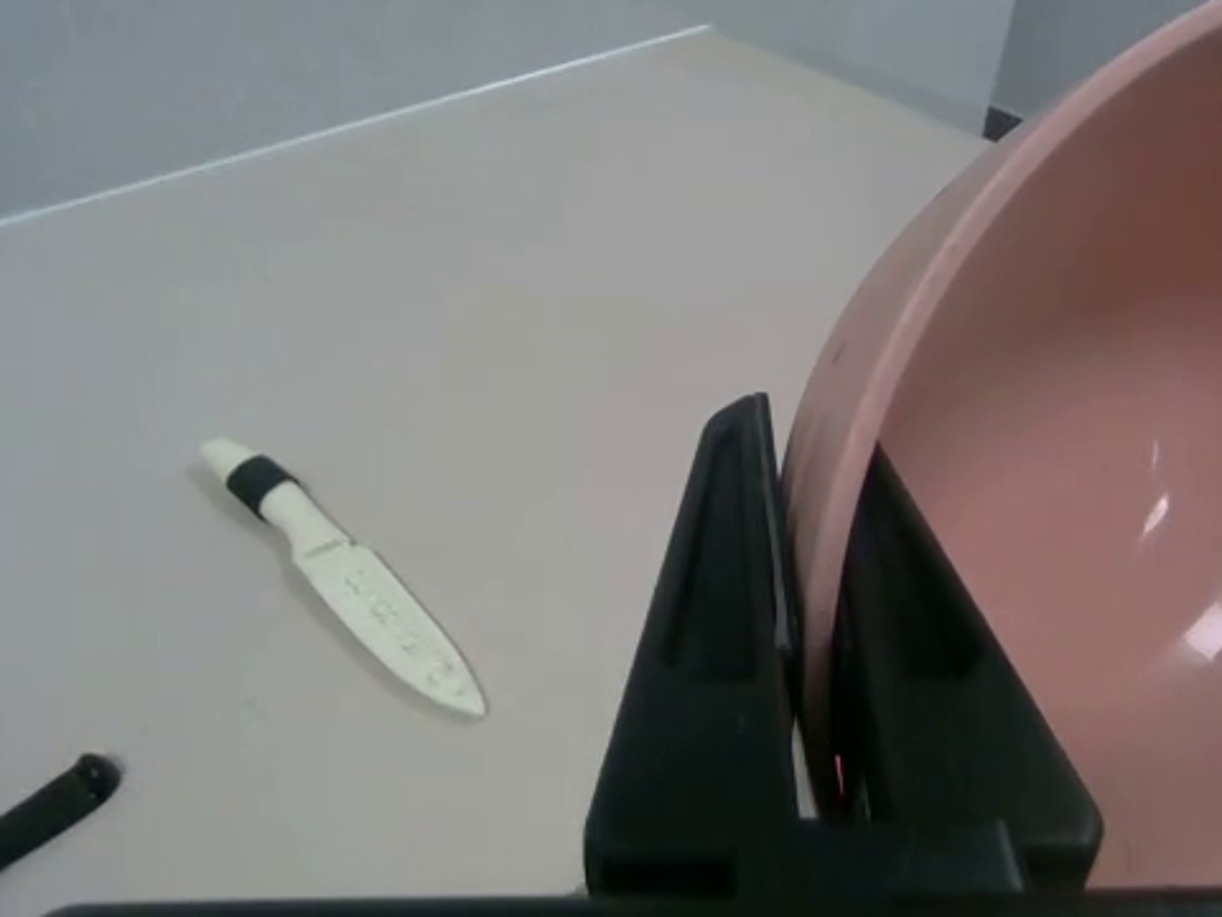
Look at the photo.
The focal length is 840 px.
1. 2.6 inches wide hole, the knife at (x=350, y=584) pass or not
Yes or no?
yes
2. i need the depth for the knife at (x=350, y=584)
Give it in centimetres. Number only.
34
